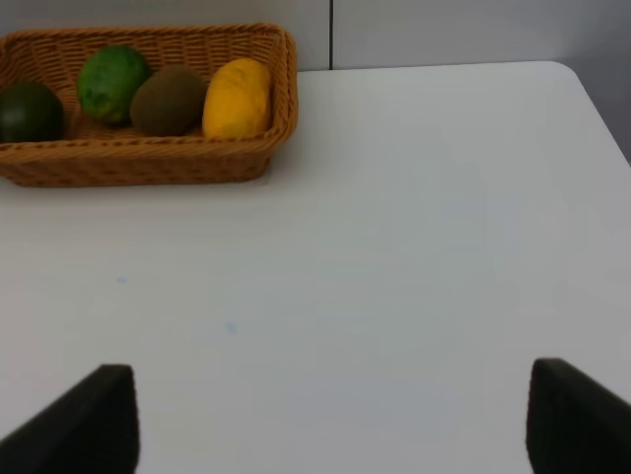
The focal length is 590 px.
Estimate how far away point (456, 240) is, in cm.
48.3
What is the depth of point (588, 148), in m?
0.56
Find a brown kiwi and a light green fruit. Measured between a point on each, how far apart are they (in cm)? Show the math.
Brown kiwi: at (169, 99), depth ≈ 53.3 cm
Light green fruit: at (111, 81), depth ≈ 54.5 cm
Gap across the image ≈ 5.8 cm
Depth gap = 54.5 - 53.3 = 1.2 cm
Straight-line distance = √(gap across the image² + depth gap²) = √(5.8² + 1.2²) = 5.9 cm
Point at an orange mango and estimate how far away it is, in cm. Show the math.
Pixel: (238, 97)
Edge pixels: (205, 98), (271, 98)
Size in pixels = 271 - 205 = 66 px
Real size ≈ 5.9 cm
Distance from the camera = focal length × real size / size in pixels = 590 × 5.9 / 66 = 52.7 cm
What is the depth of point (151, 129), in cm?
53.9
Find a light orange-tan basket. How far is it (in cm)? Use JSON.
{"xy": [139, 163], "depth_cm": 49.8}
